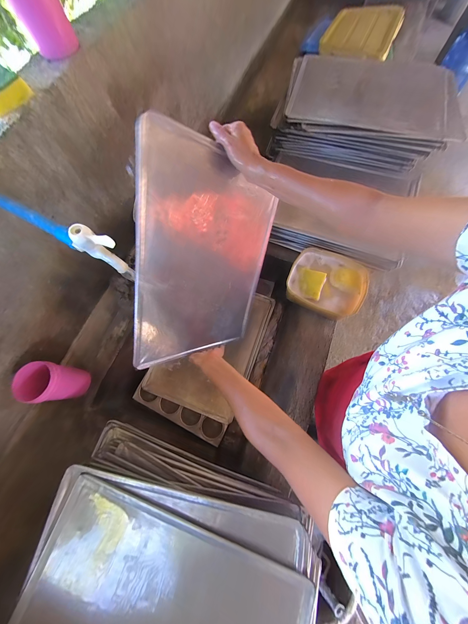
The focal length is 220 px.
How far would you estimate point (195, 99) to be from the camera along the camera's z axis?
779mm

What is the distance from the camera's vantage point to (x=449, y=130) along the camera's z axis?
602mm

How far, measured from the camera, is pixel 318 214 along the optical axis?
40.7 centimetres

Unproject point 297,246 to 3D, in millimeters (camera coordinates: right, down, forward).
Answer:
(202, -209, 693)

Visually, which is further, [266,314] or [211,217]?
[266,314]

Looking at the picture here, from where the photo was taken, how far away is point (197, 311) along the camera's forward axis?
20.55 inches

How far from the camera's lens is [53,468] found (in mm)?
585

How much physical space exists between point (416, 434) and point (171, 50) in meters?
0.988

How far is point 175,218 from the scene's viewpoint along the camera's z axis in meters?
0.398

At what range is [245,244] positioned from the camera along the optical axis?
550 mm

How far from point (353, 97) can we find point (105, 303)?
3.517ft

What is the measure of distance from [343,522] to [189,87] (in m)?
1.113

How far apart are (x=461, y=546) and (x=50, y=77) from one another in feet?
2.609

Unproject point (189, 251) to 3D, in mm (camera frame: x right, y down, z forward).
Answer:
(-92, -125, 446)

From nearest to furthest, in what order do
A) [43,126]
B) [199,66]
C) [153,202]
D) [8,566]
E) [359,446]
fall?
[359,446] → [153,202] → [43,126] → [8,566] → [199,66]

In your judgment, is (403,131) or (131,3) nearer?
(131,3)

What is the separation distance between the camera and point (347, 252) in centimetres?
65.2

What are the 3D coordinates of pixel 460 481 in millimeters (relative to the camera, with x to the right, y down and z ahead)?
(160, 119, 154)

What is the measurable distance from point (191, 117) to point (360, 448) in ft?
3.520

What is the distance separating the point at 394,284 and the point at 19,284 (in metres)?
1.802

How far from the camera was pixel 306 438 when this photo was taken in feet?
1.048

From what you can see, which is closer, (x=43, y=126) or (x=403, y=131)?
(x=43, y=126)

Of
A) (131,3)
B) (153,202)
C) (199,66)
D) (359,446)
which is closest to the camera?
(359,446)
